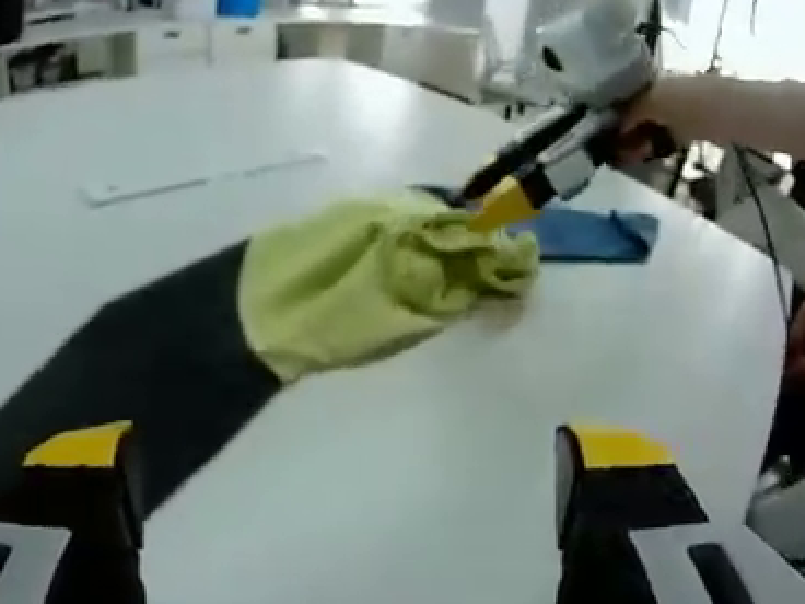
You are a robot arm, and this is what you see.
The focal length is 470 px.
the yellow garment at 342,287 maximum length: 18.9cm
